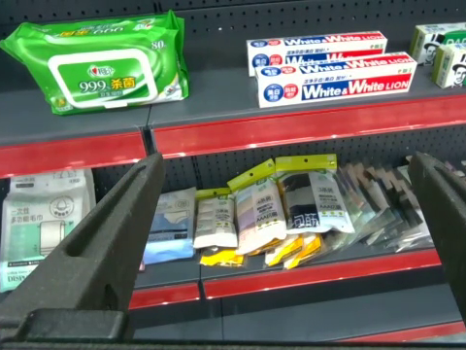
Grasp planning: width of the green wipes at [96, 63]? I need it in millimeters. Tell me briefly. A grasp on the green wipes at [96, 63] requires a jaw opening of about 113 millimeters.
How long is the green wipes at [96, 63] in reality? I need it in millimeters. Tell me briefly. The length of the green wipes at [96, 63] is about 185 millimeters.
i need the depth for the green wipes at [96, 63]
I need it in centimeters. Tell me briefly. The depth of the green wipes at [96, 63] is 38.9 centimeters.
